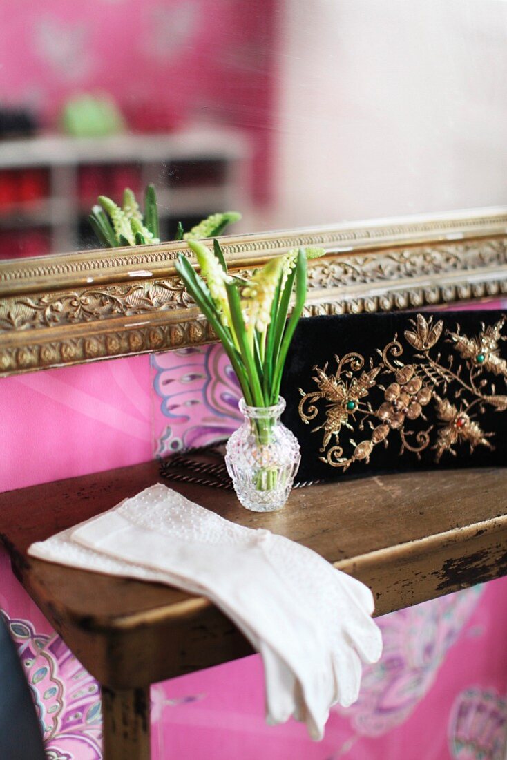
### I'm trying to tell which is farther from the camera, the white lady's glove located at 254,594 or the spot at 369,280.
The spot at 369,280.

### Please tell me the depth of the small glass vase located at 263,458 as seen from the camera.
90.1 cm.

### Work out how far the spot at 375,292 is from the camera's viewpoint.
103.9 cm.

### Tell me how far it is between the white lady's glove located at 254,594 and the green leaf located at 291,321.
20.5 cm.

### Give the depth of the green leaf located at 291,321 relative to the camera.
89.2 cm.

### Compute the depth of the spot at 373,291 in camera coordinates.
103.8 cm.

